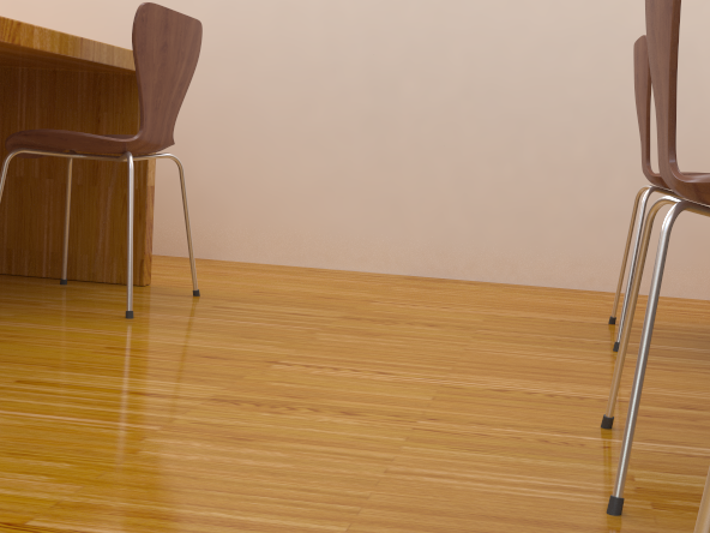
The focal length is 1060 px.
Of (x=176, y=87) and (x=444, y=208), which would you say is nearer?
(x=176, y=87)

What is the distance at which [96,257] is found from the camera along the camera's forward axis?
2908 mm

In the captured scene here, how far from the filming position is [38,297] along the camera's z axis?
2.61 metres

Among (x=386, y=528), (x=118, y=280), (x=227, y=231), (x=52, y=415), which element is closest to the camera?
(x=386, y=528)

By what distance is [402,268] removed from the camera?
11.5 ft

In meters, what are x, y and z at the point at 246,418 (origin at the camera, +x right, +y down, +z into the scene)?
(-0.16, 0.22, 1.56)

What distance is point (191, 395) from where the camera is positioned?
5.53ft

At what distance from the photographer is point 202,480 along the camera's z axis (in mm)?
1265

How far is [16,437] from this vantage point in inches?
55.5

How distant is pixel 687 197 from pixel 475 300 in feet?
5.60

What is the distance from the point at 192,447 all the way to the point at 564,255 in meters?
2.20

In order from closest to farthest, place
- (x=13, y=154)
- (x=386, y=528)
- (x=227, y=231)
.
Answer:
1. (x=386, y=528)
2. (x=13, y=154)
3. (x=227, y=231)

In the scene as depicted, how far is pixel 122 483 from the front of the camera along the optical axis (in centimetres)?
125

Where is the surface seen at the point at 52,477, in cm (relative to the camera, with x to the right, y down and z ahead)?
(-35, 24, 126)

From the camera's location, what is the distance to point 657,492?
129cm

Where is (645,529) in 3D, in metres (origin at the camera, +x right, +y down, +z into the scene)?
(0.32, 0.29, 1.16)

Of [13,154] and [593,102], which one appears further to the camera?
[593,102]

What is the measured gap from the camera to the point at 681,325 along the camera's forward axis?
2.72 m

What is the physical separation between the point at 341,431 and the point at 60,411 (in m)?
0.40

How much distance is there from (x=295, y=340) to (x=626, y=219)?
5.03 feet

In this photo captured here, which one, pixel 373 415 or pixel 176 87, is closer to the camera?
pixel 373 415

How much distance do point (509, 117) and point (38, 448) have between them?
2.32 m

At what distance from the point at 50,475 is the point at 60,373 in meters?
0.55
